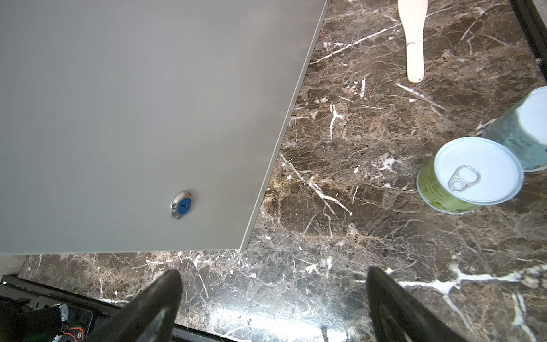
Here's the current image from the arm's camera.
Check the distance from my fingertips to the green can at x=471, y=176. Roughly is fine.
259 mm
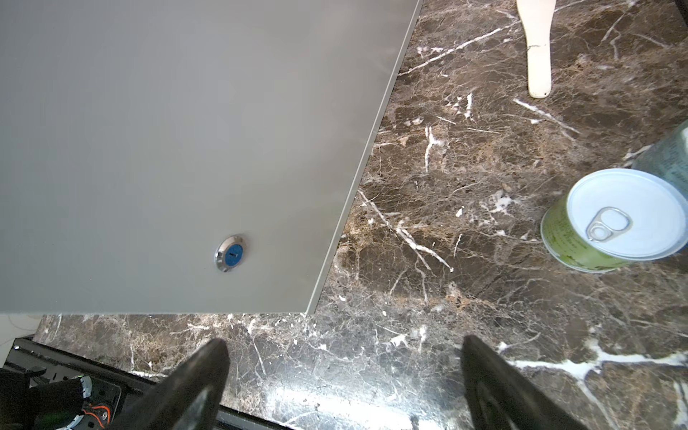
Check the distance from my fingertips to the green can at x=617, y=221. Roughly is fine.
256 mm
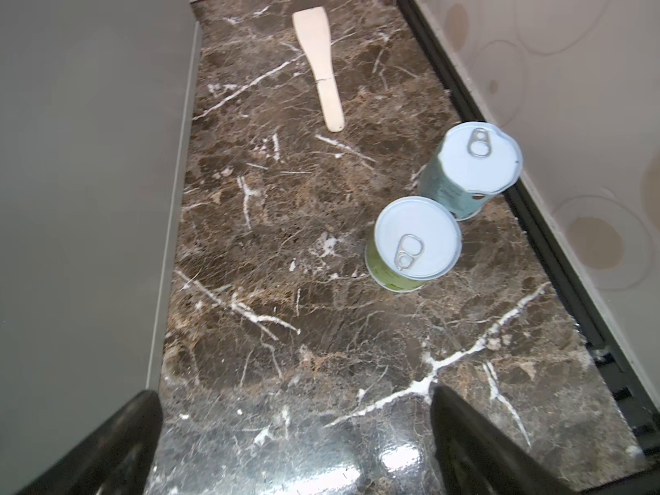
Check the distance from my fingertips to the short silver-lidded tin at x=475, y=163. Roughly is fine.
276 mm
